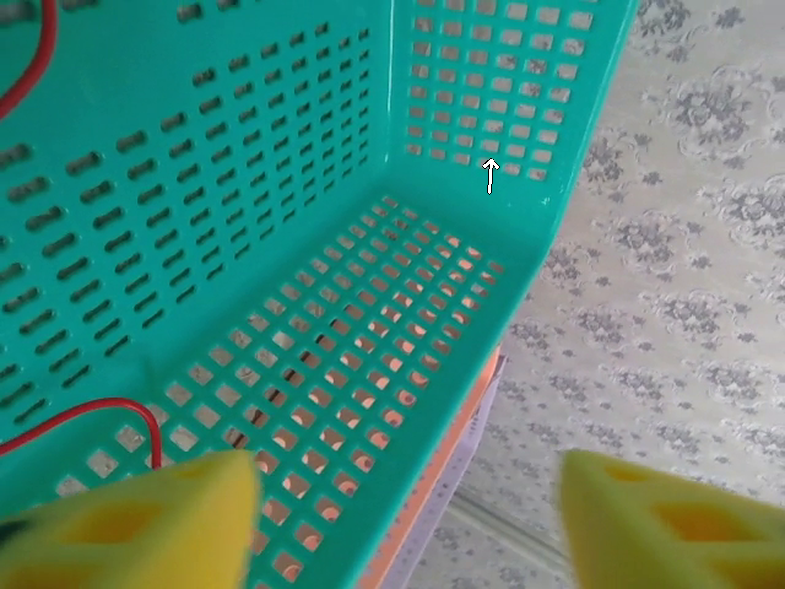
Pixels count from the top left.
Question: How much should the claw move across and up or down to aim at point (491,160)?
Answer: 5.5 centimeters to the right and 1.7 centimeters up.

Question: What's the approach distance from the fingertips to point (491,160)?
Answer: 24.7 centimeters ahead.

